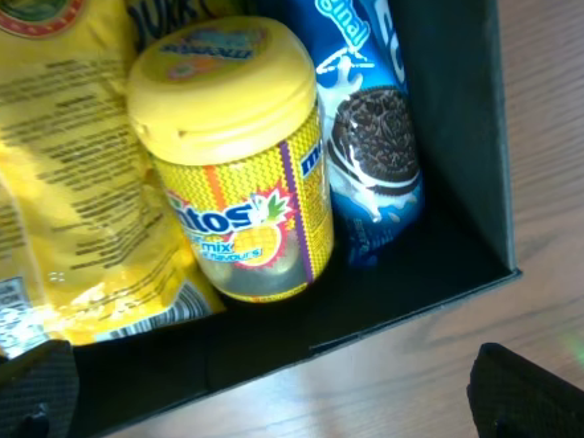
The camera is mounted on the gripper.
Prompt: Am I, at my fingertips, closer than 6.7 inches to the yellow packet located at (3, 193)?
Response: yes

